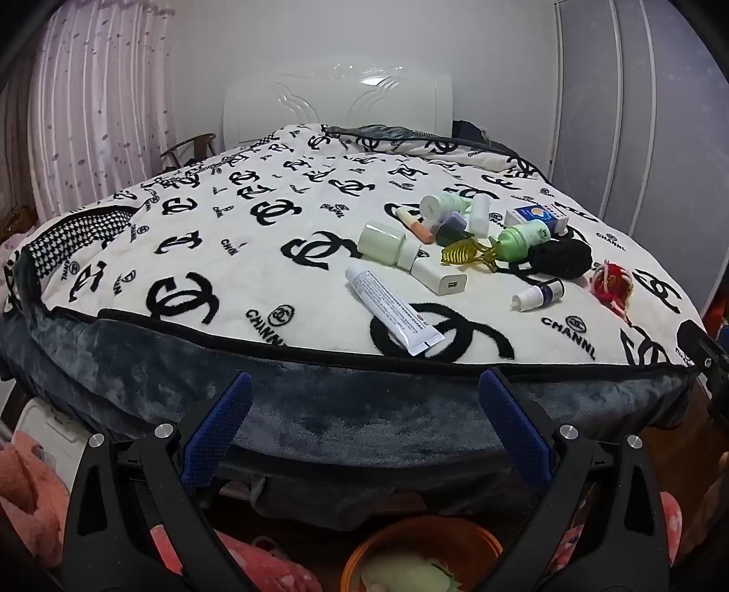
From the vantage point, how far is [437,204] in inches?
15.69

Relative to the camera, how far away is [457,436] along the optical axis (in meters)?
0.18

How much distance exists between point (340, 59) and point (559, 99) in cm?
194.5

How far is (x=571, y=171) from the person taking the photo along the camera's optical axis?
1.77 m

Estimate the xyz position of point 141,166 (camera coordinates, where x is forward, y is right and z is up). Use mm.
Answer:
(1360, -1613, 926)

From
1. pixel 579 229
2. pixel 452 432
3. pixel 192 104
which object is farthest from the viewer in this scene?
pixel 192 104

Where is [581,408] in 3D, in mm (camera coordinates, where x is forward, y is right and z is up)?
(176, 187, -98)

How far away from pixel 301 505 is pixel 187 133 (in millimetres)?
2722

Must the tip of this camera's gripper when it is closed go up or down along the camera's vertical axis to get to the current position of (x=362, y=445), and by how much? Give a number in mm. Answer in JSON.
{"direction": "down", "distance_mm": 71}

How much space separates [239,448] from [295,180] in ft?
2.13

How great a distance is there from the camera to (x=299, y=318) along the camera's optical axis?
9.59 inches

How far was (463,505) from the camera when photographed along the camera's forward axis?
0.23m

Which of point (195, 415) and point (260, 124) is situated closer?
point (195, 415)

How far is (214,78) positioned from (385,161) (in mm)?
2036

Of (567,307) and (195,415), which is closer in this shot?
(195,415)

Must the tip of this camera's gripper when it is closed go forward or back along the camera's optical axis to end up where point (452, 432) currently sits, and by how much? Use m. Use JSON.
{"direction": "forward", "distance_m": 0.050}

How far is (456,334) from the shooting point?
229 mm

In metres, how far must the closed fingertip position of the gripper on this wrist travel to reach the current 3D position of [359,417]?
0.08

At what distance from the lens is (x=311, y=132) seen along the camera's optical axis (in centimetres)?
104.4

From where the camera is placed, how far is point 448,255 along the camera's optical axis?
300 millimetres

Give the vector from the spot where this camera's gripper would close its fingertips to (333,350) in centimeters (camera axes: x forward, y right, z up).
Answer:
(8.6, -2.6, -0.8)

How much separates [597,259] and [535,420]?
0.42 meters

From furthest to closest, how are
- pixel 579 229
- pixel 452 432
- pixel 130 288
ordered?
pixel 579 229, pixel 130 288, pixel 452 432

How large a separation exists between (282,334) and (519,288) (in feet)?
0.81

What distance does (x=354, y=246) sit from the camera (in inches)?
14.06

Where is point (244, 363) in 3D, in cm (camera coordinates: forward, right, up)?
(20.5, -9.8, -5.4)

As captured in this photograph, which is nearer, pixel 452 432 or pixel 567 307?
pixel 452 432
